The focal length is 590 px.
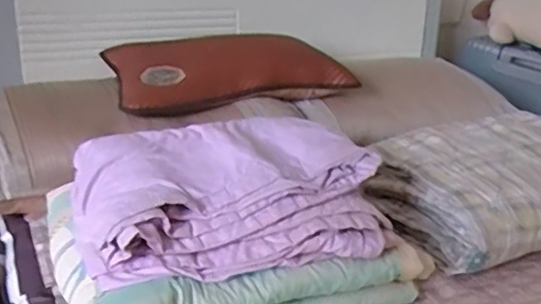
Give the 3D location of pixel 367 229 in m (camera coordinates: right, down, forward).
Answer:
(0.132, 0.105, 0.807)

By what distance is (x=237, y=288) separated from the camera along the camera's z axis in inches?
30.43

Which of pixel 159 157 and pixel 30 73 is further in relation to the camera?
pixel 30 73

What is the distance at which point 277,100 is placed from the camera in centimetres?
118.0

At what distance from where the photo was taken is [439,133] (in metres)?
1.107

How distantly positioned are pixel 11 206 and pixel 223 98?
420 mm

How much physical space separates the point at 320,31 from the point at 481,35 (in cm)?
45.3

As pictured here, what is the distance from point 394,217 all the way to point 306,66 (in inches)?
13.96

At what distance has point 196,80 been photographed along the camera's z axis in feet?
3.621

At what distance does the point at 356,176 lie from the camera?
0.871m

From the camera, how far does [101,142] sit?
36.27 inches

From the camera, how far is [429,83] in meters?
1.438

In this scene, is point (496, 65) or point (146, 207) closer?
point (146, 207)

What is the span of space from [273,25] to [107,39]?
1.638ft

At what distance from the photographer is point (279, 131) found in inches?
36.88

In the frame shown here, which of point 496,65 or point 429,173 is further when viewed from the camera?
point 496,65

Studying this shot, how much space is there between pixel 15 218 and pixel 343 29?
1.004 m

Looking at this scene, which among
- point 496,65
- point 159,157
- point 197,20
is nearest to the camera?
point 159,157

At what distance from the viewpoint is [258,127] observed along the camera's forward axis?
97.3 cm

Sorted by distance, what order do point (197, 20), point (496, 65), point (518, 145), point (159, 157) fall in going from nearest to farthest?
point (159, 157), point (518, 145), point (197, 20), point (496, 65)

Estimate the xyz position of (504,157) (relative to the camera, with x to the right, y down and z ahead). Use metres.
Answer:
(0.400, 0.009, 1.019)

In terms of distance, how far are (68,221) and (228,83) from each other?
399 millimetres

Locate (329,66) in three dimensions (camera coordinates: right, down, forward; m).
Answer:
(0.118, -0.170, 1.189)
